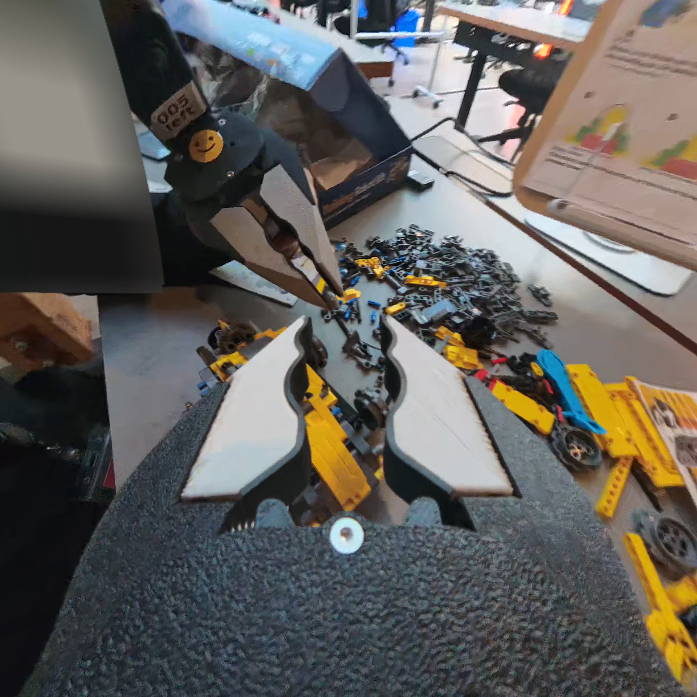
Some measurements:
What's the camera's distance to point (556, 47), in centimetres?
135.0

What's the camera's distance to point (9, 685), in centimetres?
20.7

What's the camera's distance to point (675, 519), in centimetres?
22.0

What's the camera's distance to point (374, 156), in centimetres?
43.8

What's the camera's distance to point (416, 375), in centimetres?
9.7

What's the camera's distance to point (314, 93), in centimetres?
30.2

